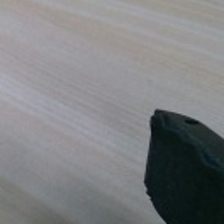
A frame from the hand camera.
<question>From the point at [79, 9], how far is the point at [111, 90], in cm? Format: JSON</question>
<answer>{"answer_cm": 4.8}</answer>
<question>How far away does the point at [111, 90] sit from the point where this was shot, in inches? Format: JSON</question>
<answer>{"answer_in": 6.2}</answer>
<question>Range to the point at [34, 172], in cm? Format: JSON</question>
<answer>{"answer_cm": 13.9}</answer>
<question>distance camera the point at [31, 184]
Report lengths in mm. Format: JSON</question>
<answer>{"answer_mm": 137}</answer>
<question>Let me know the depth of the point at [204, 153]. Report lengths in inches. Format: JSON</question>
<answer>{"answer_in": 3.2}</answer>
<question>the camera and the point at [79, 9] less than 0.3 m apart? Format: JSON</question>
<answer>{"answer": true}</answer>
